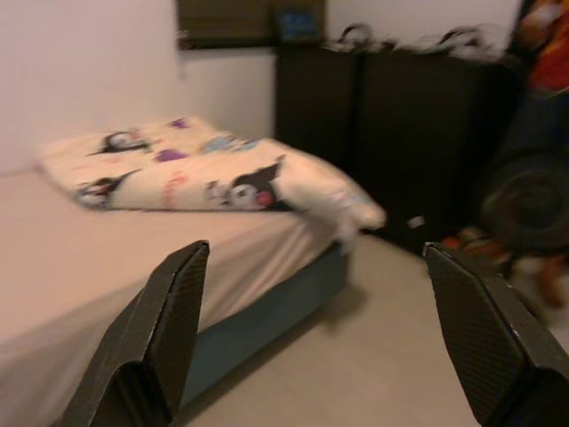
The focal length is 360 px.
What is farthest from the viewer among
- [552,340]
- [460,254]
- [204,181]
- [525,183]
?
[525,183]

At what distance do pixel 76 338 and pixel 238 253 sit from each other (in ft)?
1.134

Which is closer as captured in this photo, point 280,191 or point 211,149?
point 280,191

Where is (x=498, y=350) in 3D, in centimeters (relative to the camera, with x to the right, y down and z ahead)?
(4.4, 2.9, 7.5)

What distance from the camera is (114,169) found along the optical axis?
106.6cm

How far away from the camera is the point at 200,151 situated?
1.208 m

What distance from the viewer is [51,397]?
23.88 inches

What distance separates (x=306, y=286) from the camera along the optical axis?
1053mm

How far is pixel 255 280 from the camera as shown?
871 mm

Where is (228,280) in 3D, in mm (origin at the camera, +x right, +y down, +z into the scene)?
(-125, 160, 811)

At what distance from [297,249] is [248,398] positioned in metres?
0.439

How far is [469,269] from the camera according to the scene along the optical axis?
0.293 feet

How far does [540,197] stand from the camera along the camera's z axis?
1059 millimetres

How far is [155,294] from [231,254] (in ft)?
2.423

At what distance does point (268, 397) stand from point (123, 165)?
79.6cm

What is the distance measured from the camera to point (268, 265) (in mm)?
891

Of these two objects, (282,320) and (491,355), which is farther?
(282,320)

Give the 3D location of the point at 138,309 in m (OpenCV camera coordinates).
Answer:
(-0.032, 0.022, 0.080)

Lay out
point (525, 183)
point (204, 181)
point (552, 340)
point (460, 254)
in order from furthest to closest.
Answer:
point (525, 183)
point (204, 181)
point (460, 254)
point (552, 340)

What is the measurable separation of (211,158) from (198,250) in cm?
91.8

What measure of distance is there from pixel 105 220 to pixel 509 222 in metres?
1.160

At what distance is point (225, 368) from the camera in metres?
0.924
